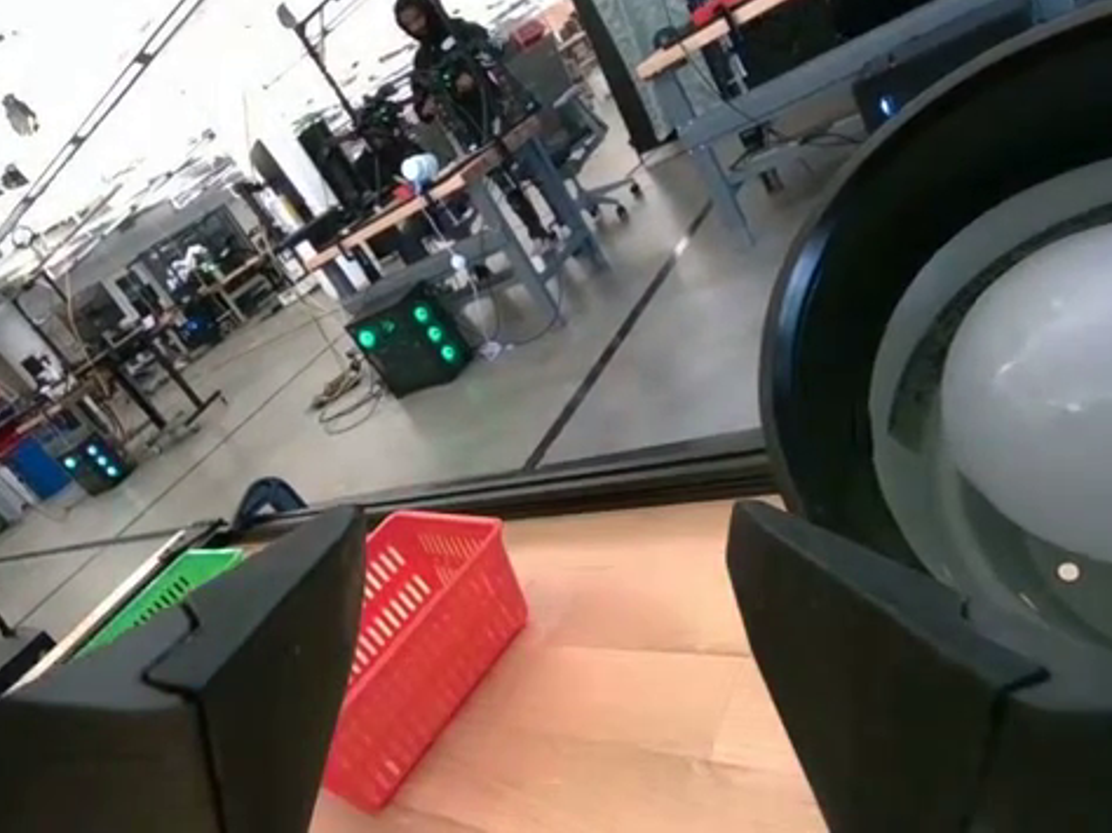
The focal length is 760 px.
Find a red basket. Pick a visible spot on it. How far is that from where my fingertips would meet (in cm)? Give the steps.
Where the fingertips would meet: at (558, 535), depth ≈ 10.9 cm
Red basket: at (444, 599), depth ≈ 36.3 cm
Ahead = object depth - fingertip depth = 36.3 - 10.9 = 25.4 cm
Right of the fingertips ≈ -3.0 cm
Down from the fingertips ≈ 7.4 cm
Total distance = √(ahead² + right² + down²) = √(25.4² + (-3.0)² + 7.4²) = 26.6 cm
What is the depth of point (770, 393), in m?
0.142
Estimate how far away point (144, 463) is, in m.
5.740
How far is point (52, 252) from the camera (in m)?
4.906
